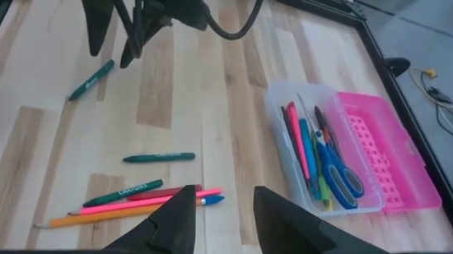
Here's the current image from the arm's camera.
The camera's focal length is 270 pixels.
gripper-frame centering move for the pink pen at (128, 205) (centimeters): left 8.8 and down 10.0
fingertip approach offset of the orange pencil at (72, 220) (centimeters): 12.6
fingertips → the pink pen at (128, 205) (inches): 7.9
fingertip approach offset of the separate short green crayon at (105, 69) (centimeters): 28.2
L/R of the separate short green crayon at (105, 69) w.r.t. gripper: left
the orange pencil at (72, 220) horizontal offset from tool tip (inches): left 5.4
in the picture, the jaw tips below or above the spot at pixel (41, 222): above
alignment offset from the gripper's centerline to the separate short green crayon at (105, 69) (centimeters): left 14.1 and up 3.2
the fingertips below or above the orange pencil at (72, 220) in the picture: above
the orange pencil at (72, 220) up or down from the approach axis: down
